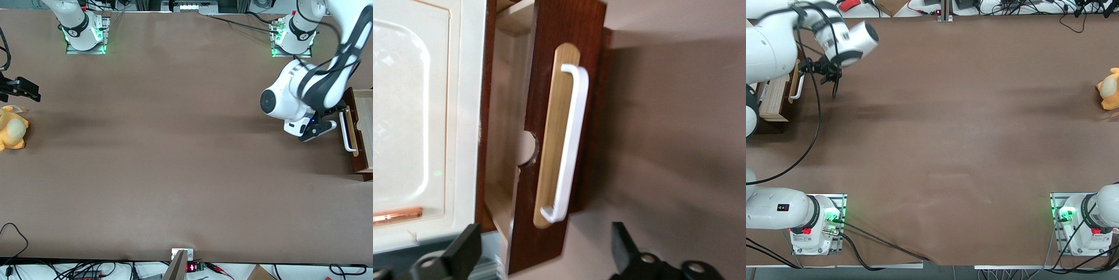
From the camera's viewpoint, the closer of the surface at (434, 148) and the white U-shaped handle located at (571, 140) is the white U-shaped handle located at (571, 140).
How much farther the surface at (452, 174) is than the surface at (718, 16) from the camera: 2.8 inches.
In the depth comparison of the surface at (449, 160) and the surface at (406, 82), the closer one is the surface at (406, 82).
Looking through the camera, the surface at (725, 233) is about 9.5 inches away.
